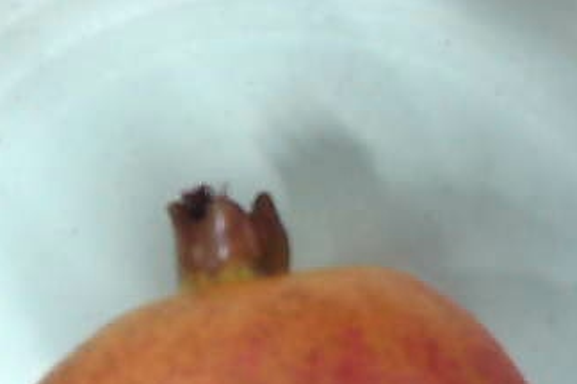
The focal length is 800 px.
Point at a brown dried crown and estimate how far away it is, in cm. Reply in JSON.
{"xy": [227, 233], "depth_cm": 10.4}
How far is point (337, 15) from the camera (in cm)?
13.8
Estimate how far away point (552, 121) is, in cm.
13.7
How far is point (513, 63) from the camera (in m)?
0.136
